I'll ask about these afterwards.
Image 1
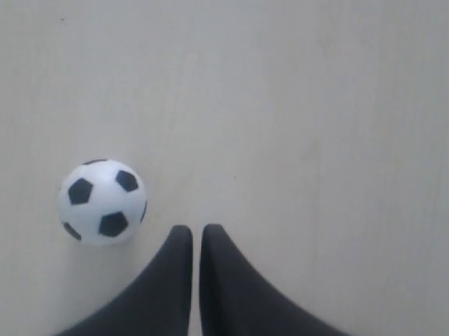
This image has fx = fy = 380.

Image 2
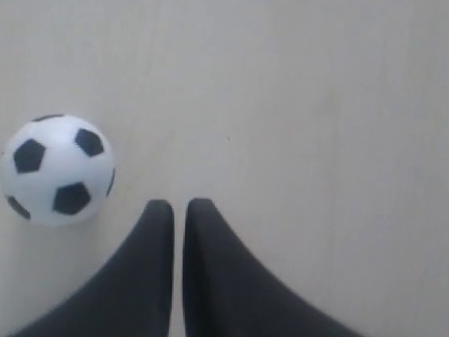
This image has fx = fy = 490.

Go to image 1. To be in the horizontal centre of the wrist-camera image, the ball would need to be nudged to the right.
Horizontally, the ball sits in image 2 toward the left.
